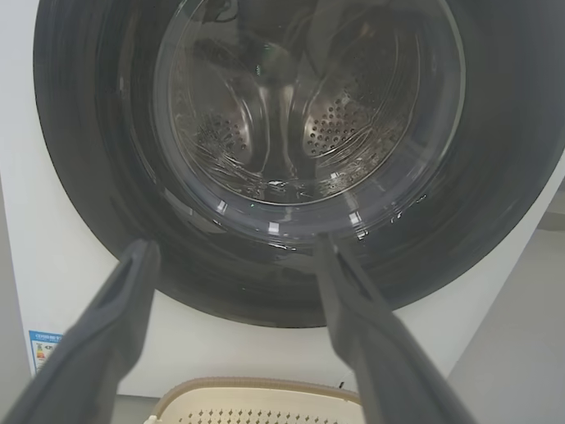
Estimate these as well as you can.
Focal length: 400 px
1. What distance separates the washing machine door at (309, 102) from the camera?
41.0 centimetres
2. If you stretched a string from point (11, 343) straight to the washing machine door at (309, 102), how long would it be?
56.8 centimetres
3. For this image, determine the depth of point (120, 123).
34.4 centimetres
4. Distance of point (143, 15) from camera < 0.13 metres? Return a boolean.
False
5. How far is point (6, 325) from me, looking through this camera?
62.0 centimetres
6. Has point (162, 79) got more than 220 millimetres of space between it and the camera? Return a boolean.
True
